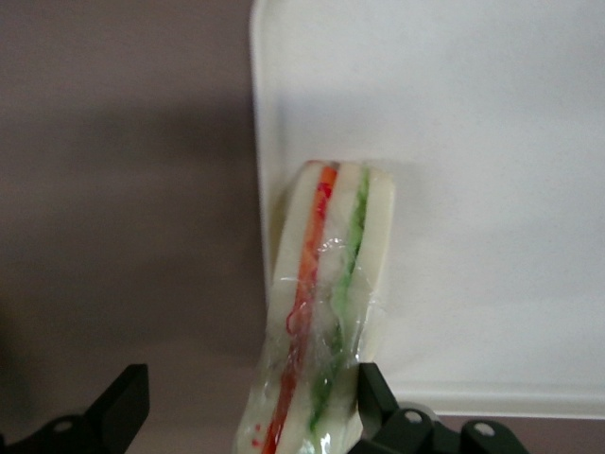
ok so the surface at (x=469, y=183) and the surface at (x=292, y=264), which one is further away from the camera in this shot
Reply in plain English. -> Of the surface at (x=469, y=183) and the surface at (x=292, y=264), the more remote from the camera is the surface at (x=469, y=183).
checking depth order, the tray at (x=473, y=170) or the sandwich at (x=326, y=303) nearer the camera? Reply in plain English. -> Of the two, the tray at (x=473, y=170) and the sandwich at (x=326, y=303), the one nearest the camera is the sandwich.
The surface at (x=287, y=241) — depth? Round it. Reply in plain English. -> The surface at (x=287, y=241) appears at a camera distance of 0.17 metres.
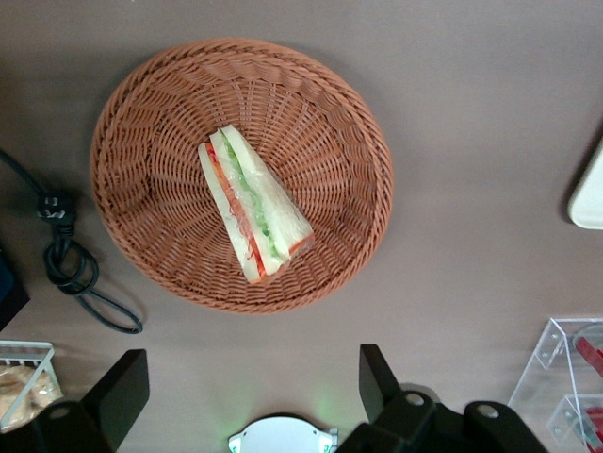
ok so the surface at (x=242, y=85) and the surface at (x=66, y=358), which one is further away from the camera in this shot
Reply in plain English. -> Of the surface at (x=242, y=85) and the surface at (x=66, y=358), the more remote from the camera is the surface at (x=66, y=358).
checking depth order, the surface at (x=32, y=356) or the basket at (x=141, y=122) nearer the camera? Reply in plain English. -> Of the two, the surface at (x=32, y=356) and the basket at (x=141, y=122), the one nearest the camera is the basket at (x=141, y=122).
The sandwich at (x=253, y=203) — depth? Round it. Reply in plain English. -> The sandwich at (x=253, y=203) appears at a camera distance of 0.32 metres.
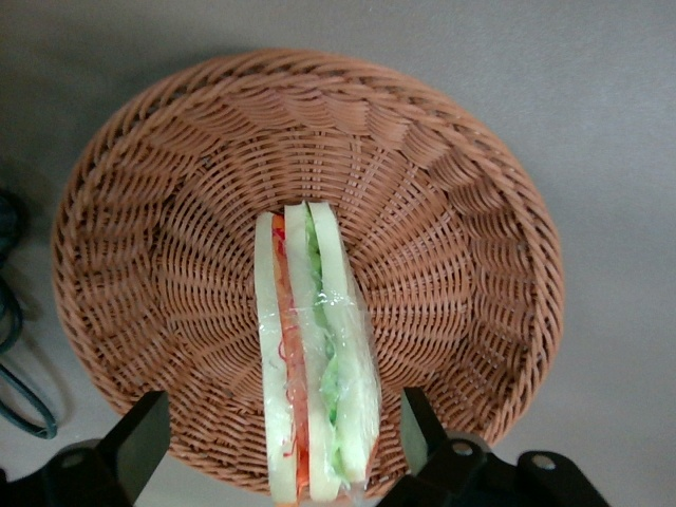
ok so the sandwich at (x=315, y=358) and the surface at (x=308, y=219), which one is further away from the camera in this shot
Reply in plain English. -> Of the sandwich at (x=315, y=358) and the surface at (x=308, y=219), the more remote from the camera is the surface at (x=308, y=219).
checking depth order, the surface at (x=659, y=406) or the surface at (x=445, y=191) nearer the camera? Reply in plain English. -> Of the two, the surface at (x=659, y=406) and the surface at (x=445, y=191), the one nearest the camera is the surface at (x=445, y=191).
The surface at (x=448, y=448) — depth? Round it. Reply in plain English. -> The surface at (x=448, y=448) appears at a camera distance of 0.11 metres.
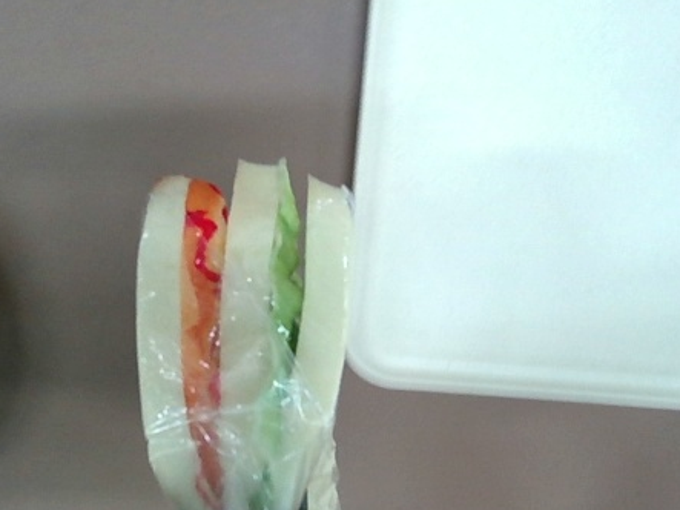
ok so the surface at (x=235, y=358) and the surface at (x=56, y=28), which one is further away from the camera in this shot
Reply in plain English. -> Of the surface at (x=235, y=358) and the surface at (x=56, y=28), the more remote from the camera is the surface at (x=56, y=28).
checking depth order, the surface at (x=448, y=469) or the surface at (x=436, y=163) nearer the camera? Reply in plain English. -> Of the two, the surface at (x=448, y=469) and the surface at (x=436, y=163), the one nearest the camera is the surface at (x=436, y=163).
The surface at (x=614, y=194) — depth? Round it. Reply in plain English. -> The surface at (x=614, y=194) appears at a camera distance of 0.31 metres.
